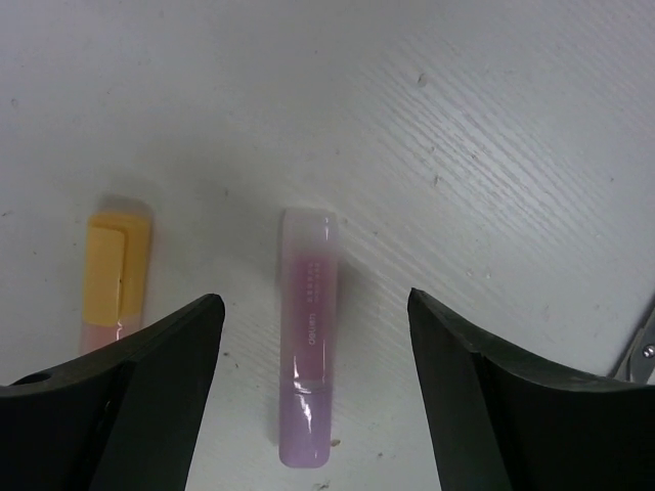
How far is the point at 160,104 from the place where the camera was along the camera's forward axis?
16.1 centimetres

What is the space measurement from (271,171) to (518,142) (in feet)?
0.346

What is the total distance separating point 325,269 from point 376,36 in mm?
96

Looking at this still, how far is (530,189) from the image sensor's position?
0.176 m

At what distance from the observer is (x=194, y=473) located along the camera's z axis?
0.200 metres

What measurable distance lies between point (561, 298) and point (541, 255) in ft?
0.079

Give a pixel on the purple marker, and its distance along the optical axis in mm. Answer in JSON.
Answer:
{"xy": [308, 349], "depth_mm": 178}

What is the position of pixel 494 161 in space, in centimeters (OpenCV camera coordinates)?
(7.1, -3.7, 17.2)

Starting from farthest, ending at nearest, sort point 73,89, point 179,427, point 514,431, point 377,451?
point 377,451 > point 73,89 > point 179,427 > point 514,431

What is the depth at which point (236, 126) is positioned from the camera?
164 millimetres

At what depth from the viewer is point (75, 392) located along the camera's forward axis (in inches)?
2.53

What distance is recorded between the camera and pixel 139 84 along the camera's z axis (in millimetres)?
159

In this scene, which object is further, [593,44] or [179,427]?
[593,44]

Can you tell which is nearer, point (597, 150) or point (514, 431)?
point (514, 431)

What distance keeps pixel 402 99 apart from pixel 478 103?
3.2cm

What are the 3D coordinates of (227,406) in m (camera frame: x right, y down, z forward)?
(-0.049, 0.076, 0.193)

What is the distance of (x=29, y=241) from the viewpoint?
171mm

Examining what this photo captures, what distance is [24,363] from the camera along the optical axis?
0.183 meters
